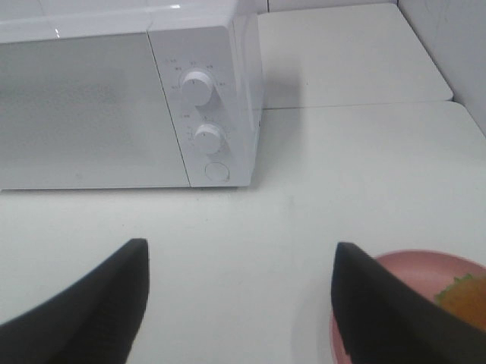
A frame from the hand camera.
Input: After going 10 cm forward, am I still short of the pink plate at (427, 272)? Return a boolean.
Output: True
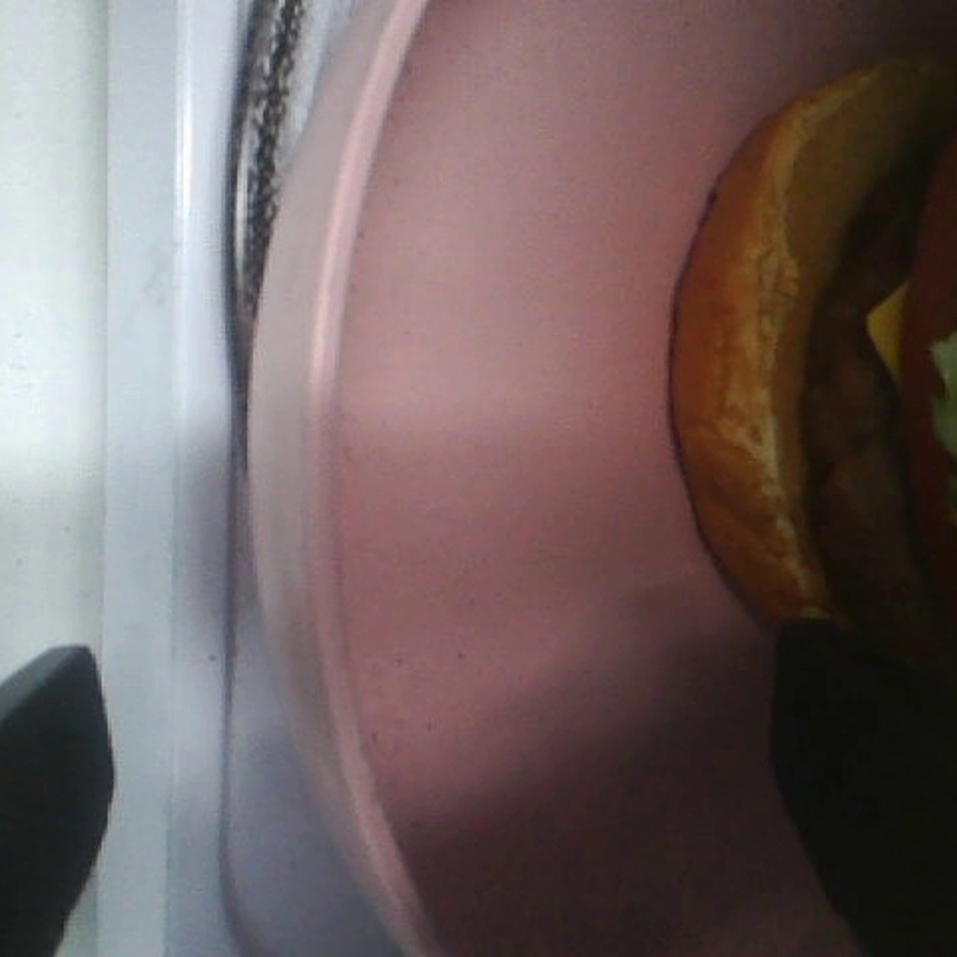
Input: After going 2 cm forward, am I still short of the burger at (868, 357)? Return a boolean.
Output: True
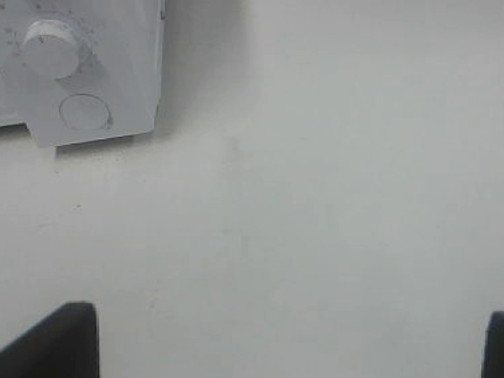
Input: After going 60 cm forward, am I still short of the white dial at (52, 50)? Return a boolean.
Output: False
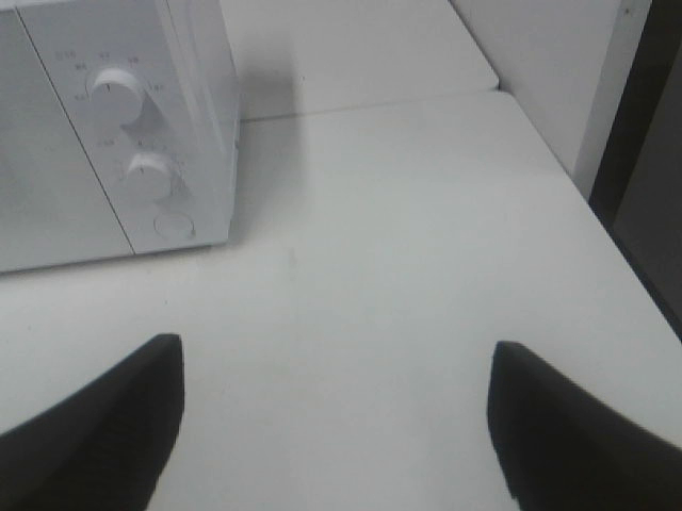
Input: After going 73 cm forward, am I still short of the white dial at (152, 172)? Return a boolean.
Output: False
